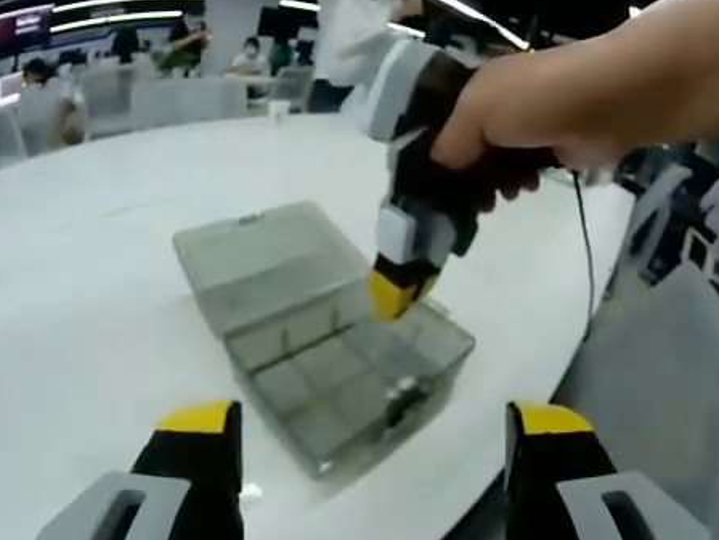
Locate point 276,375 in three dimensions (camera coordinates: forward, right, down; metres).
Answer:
(0.263, -0.067, 0.086)

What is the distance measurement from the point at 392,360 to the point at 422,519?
5.70 inches

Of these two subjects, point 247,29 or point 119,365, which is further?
point 247,29

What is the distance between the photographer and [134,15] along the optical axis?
2.94 meters

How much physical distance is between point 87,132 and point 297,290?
81.02 inches

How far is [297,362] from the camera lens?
0.28 m

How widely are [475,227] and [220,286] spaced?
208 millimetres

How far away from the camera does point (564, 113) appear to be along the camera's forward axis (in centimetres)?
11.9

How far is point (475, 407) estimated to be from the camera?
0.26m

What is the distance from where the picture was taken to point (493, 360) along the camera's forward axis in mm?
311

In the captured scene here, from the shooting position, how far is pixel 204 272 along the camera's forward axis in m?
0.28

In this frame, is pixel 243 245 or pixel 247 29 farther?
pixel 247 29

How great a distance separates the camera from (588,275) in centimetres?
48.6

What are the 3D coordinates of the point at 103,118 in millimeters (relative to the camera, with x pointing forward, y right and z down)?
(1423, -1502, -865)

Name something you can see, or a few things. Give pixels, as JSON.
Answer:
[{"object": "standing person", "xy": [358, 23]}, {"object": "round white table", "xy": [34, 304]}]

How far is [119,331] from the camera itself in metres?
0.26

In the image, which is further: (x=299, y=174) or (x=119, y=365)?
(x=299, y=174)

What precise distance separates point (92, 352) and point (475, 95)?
0.35 m
